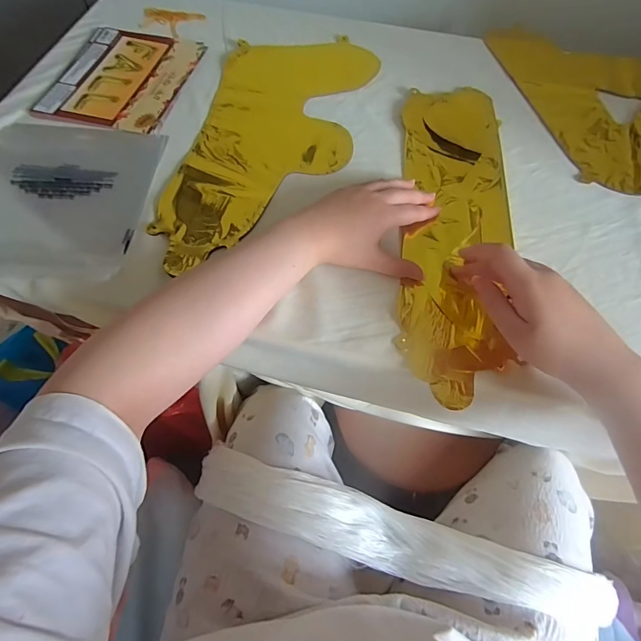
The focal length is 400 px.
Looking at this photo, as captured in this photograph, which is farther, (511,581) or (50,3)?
(50,3)

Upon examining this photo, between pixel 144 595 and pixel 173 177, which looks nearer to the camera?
pixel 173 177

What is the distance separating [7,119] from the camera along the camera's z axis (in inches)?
19.95

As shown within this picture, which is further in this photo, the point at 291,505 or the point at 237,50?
the point at 237,50

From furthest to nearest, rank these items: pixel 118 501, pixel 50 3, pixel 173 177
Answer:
1. pixel 50 3
2. pixel 173 177
3. pixel 118 501

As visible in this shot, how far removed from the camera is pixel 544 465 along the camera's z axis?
0.559 meters

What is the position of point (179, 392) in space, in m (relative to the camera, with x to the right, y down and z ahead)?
(-0.123, 0.061, 0.365)

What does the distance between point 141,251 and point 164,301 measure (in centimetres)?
11.8

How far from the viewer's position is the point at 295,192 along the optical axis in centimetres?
45.5

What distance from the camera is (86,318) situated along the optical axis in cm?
40.8

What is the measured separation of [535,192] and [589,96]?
0.721 ft

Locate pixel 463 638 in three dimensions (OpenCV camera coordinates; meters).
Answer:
(0.148, 0.323, 0.437)

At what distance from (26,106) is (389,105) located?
48.2 cm

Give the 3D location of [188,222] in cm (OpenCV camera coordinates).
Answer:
(-14.5, -11.0, 43.6)

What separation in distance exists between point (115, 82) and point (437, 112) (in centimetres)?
44.6

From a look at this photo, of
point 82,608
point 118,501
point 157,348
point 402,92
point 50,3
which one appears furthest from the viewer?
point 50,3

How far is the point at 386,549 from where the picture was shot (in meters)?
0.522

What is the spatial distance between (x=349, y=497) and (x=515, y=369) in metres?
0.281

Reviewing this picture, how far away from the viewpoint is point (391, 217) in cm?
40.6

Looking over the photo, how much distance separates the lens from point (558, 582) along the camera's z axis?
1.545 ft

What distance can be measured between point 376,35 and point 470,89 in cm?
17.5

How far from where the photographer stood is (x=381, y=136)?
1.620ft

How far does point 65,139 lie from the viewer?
48.8 cm
